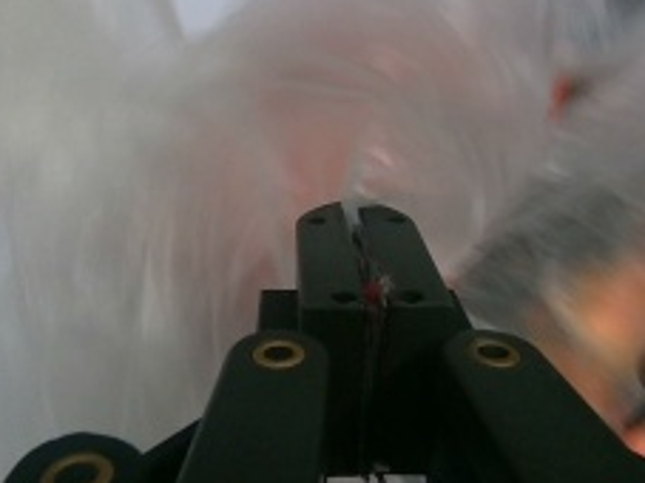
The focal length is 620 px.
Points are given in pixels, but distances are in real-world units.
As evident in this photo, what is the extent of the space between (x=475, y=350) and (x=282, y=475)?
3.1 cm

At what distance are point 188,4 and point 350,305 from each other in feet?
0.866

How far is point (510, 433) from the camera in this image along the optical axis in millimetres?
61

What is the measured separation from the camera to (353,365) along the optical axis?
82 millimetres

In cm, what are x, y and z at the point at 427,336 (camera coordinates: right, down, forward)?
(1.4, 1.2, 8.2)

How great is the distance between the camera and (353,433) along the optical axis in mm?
84

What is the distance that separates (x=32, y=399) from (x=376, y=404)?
13.9 cm

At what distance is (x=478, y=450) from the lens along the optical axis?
64mm

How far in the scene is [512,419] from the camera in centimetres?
6.3

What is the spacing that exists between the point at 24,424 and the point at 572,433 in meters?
0.165

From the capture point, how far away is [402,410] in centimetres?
8.3

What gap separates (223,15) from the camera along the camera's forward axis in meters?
0.302

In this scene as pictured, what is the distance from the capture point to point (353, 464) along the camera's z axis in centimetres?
8.4

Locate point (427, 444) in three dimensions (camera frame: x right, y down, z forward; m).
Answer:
(0.014, 0.027, 0.083)

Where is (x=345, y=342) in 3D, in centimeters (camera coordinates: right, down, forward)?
(0.3, 1.3, 8.2)

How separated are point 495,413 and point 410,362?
1.9cm

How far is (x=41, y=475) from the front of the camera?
0.057 m
